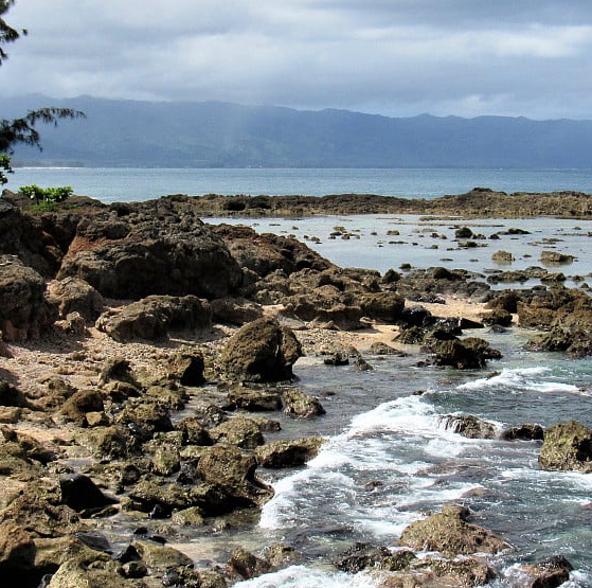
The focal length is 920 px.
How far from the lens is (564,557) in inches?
457

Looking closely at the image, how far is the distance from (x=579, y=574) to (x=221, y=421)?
26.5 feet

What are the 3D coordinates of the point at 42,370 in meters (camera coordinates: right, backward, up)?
(-5.52, -19.96, -1.66)

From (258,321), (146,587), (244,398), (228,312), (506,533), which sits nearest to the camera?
(146,587)

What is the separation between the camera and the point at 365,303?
30.1 m

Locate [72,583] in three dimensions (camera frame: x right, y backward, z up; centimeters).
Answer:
(-231, -942, -299)

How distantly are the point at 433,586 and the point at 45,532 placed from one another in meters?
4.70

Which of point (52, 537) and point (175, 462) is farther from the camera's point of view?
point (175, 462)

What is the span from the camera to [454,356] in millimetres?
24003

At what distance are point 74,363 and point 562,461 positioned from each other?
11.0 metres

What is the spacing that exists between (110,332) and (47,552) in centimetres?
1386

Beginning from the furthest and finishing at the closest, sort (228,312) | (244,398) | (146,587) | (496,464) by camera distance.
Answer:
(228,312)
(244,398)
(496,464)
(146,587)

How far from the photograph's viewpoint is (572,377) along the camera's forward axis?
2316 cm

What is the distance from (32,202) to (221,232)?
28.9 feet

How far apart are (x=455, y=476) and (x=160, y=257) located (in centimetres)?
1597

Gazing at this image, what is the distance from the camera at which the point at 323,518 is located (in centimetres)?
1287

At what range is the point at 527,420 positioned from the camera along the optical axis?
1896 cm

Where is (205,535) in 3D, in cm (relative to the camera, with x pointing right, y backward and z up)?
(-120, -1215, -321)

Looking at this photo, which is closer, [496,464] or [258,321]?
[496,464]

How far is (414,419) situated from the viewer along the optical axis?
18.6m

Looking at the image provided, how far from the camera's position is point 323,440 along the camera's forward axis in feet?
54.7

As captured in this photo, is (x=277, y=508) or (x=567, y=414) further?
(x=567, y=414)

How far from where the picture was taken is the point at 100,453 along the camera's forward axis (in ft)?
48.8
